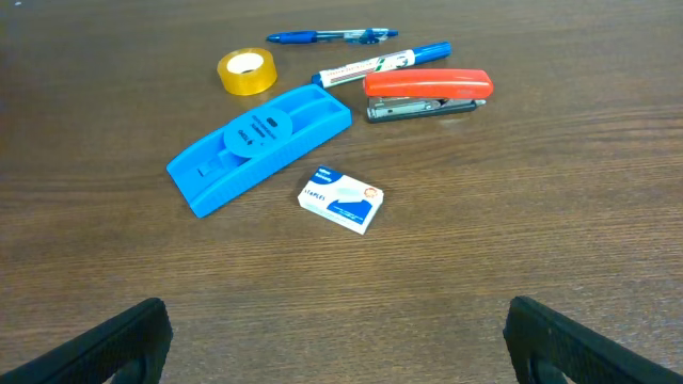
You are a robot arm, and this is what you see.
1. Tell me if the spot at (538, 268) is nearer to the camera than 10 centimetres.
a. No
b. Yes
a.
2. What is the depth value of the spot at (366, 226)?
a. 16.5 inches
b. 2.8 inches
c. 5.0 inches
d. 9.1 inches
d.
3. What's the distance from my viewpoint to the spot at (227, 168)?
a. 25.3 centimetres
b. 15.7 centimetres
a.
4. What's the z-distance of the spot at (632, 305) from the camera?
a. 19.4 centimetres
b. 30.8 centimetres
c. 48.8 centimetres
a.
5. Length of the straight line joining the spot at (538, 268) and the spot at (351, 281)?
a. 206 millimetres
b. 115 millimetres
b.
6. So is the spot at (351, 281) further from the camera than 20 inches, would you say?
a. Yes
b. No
b.
